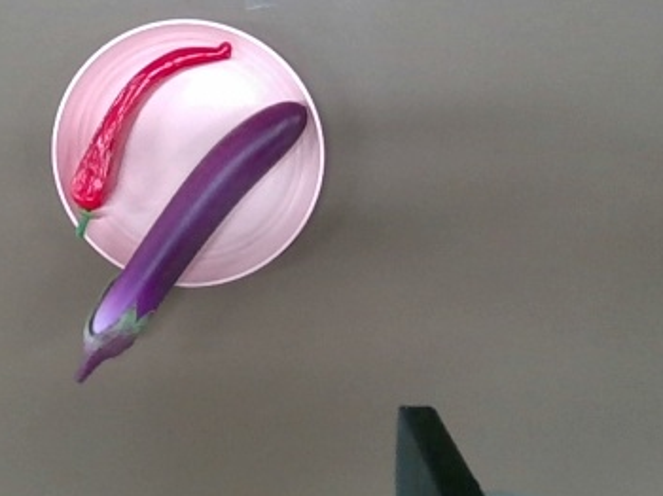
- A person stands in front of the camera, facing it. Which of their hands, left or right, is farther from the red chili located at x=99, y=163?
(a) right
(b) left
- b
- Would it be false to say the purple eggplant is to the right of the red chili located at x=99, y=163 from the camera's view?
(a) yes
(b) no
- b
